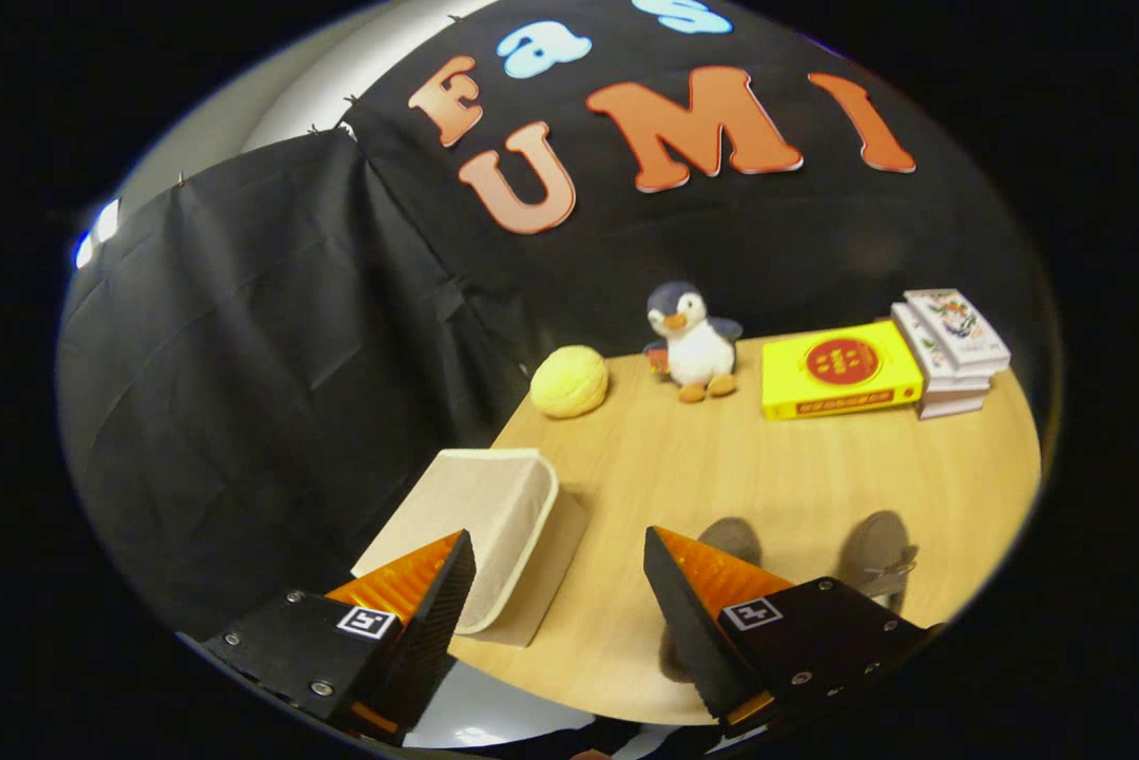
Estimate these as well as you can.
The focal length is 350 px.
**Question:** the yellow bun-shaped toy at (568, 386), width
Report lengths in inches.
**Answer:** Approximately 6.0 inches.

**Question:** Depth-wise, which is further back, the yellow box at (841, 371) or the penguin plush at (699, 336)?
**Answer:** My answer is the penguin plush.

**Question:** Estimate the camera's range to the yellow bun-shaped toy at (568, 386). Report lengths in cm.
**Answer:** Maybe 66.2 centimeters.

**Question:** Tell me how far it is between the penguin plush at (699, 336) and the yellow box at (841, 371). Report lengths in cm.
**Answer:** Looks like 25.0 centimeters.

